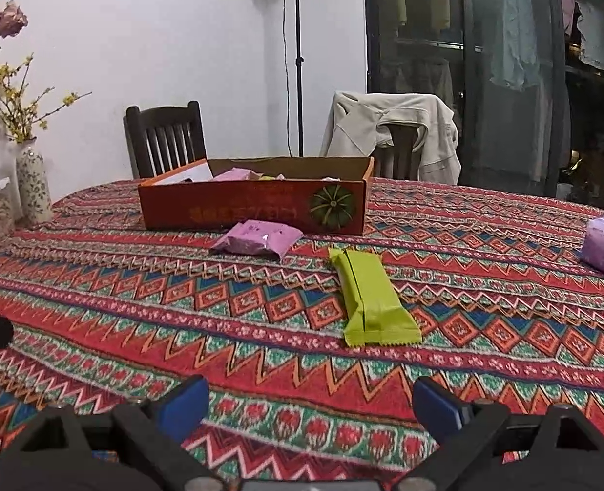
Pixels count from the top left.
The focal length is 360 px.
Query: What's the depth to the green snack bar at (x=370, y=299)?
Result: Roughly 25.9 centimetres.
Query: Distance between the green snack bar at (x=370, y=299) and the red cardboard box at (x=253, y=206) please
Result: Around 24.3 centimetres.
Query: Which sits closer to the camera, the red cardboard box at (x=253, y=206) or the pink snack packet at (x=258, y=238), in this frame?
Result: The closer one is the pink snack packet.
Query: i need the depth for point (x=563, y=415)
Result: About 6.9 centimetres from the camera.
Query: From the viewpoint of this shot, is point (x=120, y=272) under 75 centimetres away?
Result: Yep
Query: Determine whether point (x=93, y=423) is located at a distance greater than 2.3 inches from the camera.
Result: Yep
